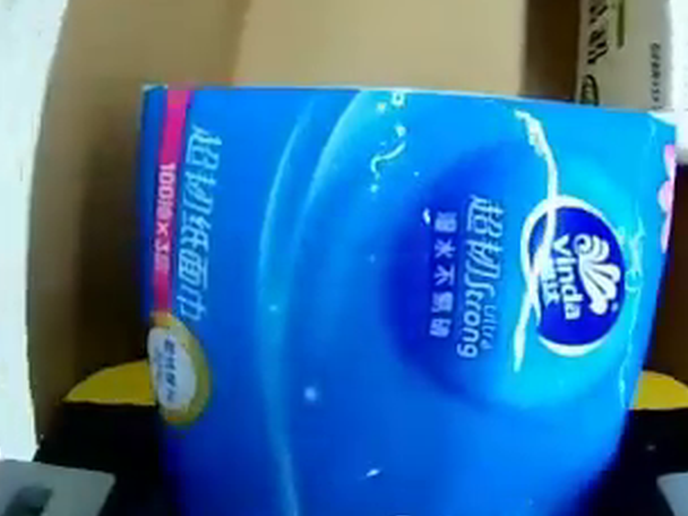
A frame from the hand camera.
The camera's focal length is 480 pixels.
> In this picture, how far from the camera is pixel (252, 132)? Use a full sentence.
From where the picture was taken, pixel (252, 132) is about 66 millimetres away.
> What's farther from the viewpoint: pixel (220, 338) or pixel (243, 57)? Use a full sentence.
Seen from the camera, of pixel (220, 338) and pixel (243, 57) the further one is pixel (243, 57).
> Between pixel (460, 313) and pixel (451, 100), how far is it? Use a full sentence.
As the crow flies, pixel (451, 100) to pixel (460, 313) is 30 millimetres.
